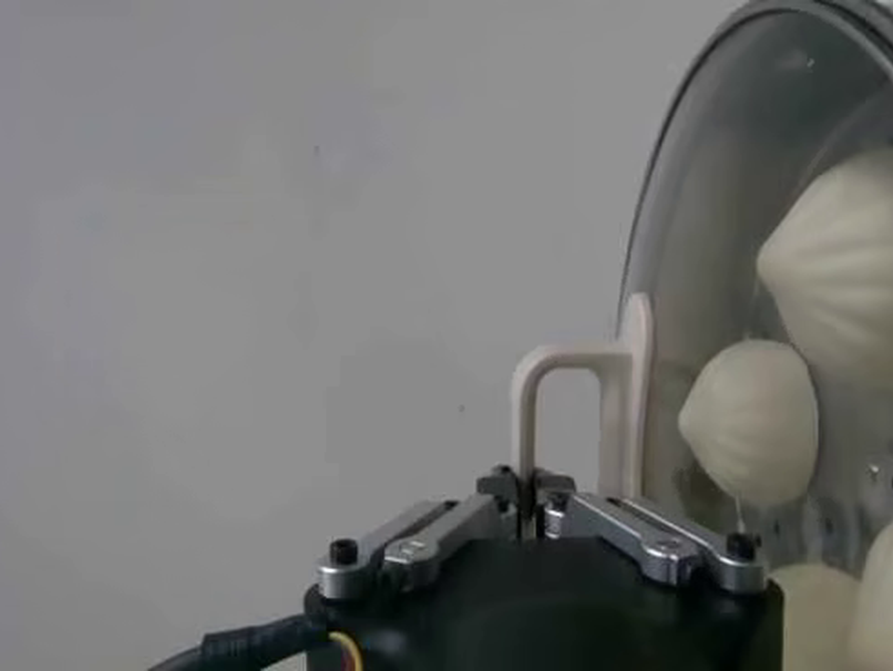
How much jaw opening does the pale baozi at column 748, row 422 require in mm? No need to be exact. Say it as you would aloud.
sixty millimetres
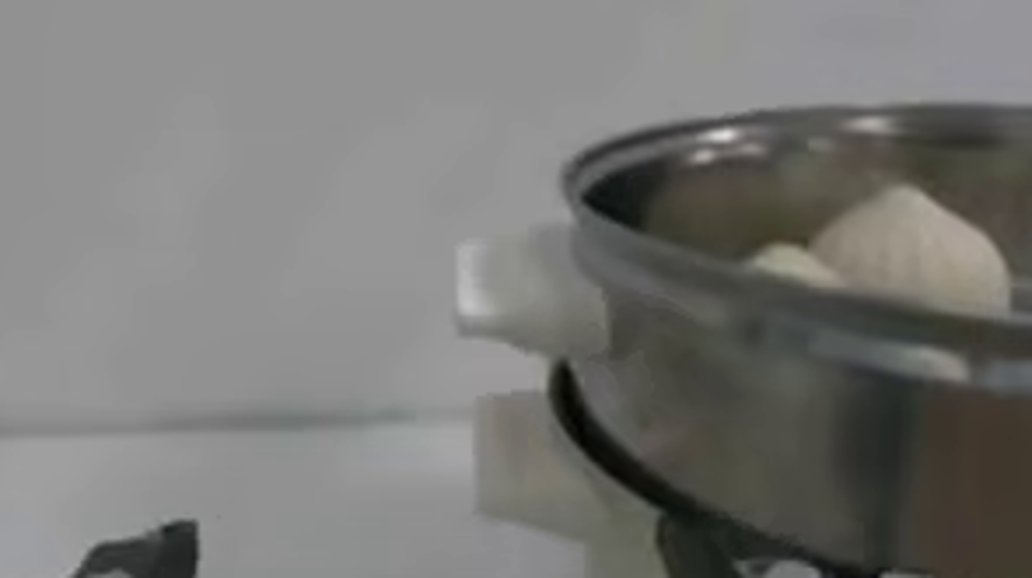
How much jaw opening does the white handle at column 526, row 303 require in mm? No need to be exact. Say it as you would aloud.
forty-three millimetres
